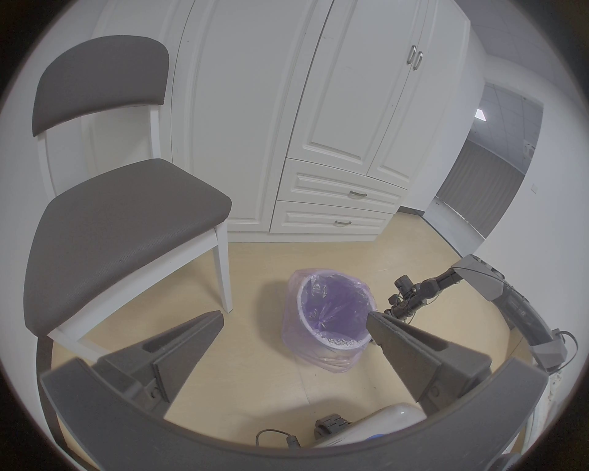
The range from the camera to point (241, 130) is 17.4 in.
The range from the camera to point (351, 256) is 36.5 in.
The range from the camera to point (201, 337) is 2.6 in.
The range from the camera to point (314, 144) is 21.2 in.
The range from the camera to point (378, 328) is 2.8 in.
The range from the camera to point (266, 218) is 28.2 in.
